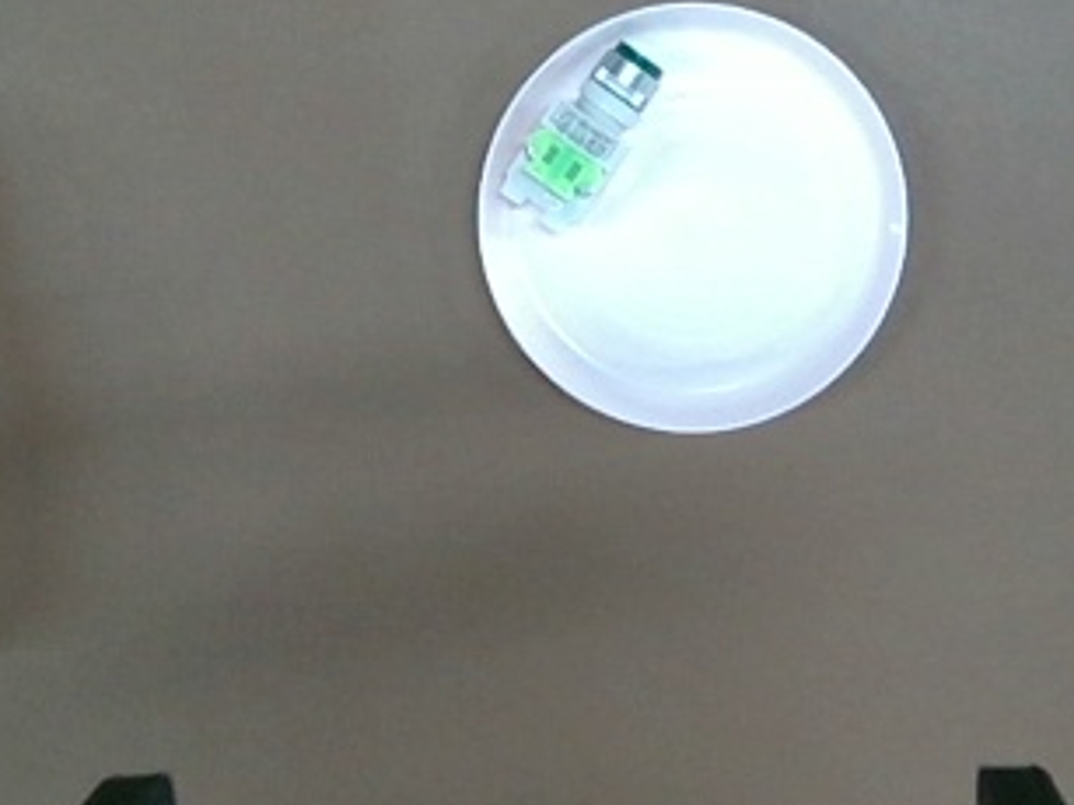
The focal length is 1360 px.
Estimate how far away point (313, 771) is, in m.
0.63
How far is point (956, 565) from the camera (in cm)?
60.9
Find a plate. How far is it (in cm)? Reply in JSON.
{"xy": [725, 278], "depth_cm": 59.7}
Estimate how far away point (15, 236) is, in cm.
60.9
